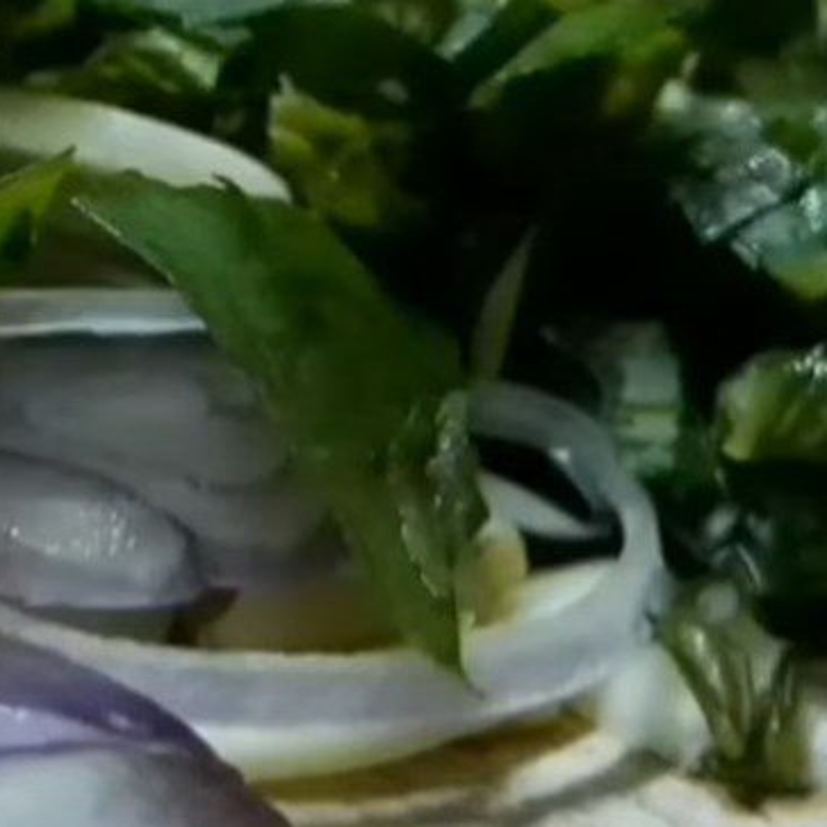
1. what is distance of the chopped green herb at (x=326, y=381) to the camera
Roughly 174 mm
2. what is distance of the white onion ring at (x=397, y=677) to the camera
Roughly 172 mm
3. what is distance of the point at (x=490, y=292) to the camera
Roughly 186 mm
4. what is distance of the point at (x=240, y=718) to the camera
Roughly 171 mm
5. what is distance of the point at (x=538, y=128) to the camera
Roughly 189 mm
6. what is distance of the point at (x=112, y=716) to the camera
Roughly 164 mm
